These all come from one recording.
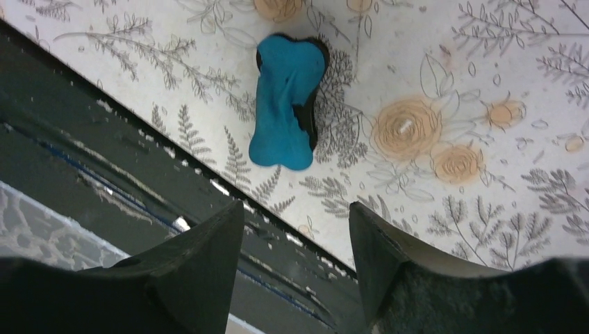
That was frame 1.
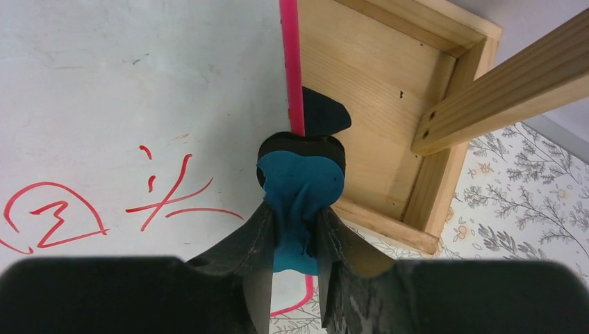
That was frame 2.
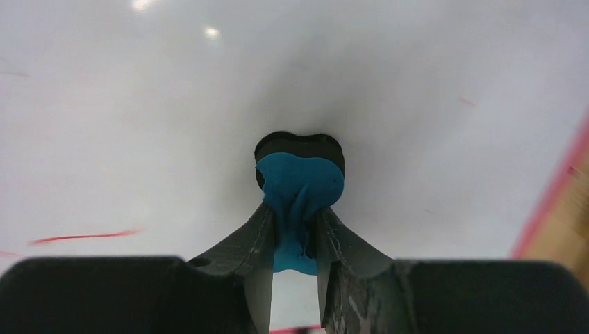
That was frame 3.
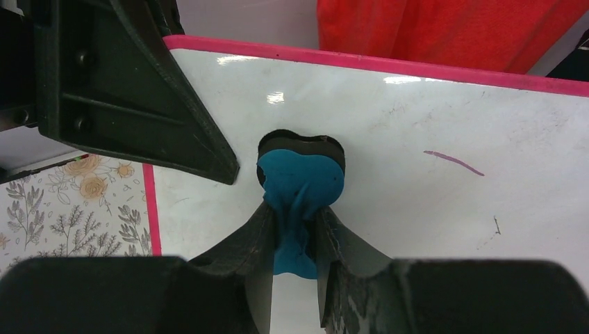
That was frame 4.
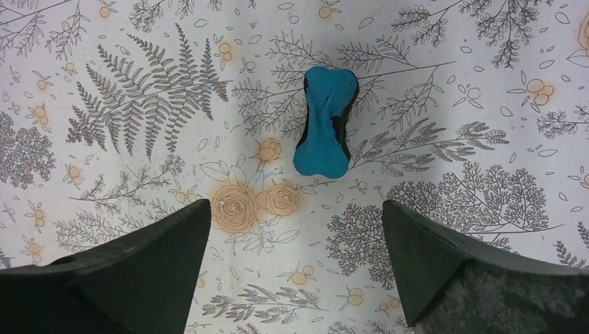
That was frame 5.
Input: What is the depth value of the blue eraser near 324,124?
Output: I'd estimate 19.8 cm.
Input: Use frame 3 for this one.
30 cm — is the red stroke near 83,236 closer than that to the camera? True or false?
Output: True
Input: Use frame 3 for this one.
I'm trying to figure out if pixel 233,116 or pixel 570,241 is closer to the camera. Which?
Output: pixel 233,116
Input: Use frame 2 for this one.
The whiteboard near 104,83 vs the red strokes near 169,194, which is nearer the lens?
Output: I'd say the whiteboard.
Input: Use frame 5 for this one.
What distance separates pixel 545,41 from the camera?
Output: 19.0 cm.
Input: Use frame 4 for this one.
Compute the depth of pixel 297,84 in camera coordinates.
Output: I'd estimate 13.6 cm.
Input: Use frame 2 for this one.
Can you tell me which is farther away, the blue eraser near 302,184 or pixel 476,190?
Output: Probably pixel 476,190.
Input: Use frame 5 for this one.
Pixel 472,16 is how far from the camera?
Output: It's about 19.4 cm away.
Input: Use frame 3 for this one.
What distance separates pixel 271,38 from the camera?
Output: Approximately 10.6 cm.
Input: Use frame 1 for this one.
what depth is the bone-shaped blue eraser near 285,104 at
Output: Maybe 16.1 cm.
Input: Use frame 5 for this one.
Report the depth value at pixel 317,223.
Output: Looks like 23.5 cm.
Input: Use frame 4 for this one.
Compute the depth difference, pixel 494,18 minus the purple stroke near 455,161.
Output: Just about 7.9 cm.
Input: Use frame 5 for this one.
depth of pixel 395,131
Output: 21.4 cm from the camera.
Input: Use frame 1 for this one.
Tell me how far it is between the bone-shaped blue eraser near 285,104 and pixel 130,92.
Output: ~10.5 cm
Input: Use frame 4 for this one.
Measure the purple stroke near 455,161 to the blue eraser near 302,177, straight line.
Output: roughly 7.9 cm
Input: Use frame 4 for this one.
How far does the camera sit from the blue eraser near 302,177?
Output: That's 11.8 cm.
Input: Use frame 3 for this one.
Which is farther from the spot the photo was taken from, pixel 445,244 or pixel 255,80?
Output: Probably pixel 445,244.
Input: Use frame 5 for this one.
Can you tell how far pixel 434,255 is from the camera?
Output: I'd estimate 9.3 cm.
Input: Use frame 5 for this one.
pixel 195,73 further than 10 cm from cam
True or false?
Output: True
